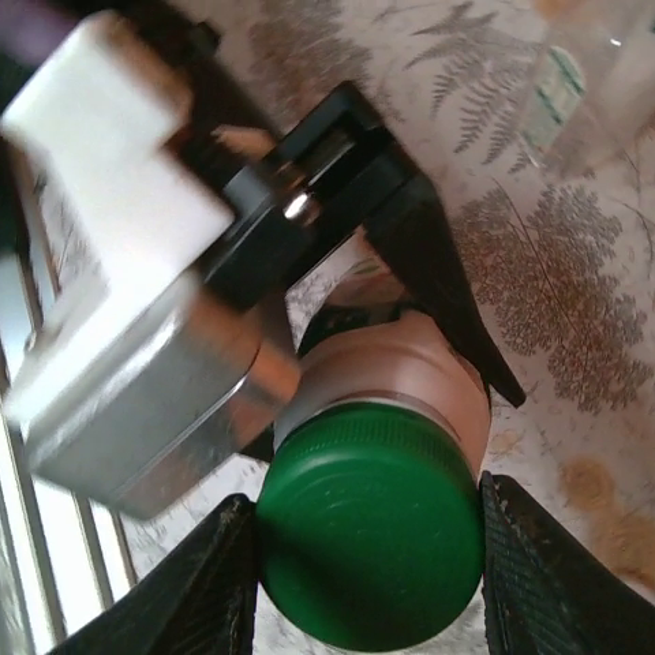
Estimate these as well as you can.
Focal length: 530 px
[request] Camera's view: is leftward or rightward the way to push the white bottle near (x=614, y=57) so it ends up touching the green cap near (x=371, y=526)?
[reply] Leftward
[request] If a tool sweeps the white bottle near (x=614, y=57) leftward in the camera image, does the white bottle near (x=614, y=57) get closer to the green cap near (x=371, y=526)?
[reply] Yes
[request] If a function returns true when its first argument is nearer the camera, does `check(the green cap near (x=371, y=526), the white bottle near (x=614, y=57))` return true?
[reply] Yes
[request] First claim: the green cap near (x=371, y=526) is closer to the camera than the white bottle near (x=614, y=57). Second claim: the white bottle near (x=614, y=57) is closer to the camera than the green cap near (x=371, y=526). Which should be accepted, the second claim or the first claim?
[reply] The first claim
[request] Measuring sideways from the floral table cover near (x=632, y=283), which edge of the frame, right or left, could a ruler reach only in the longest distance?
[reply] Left
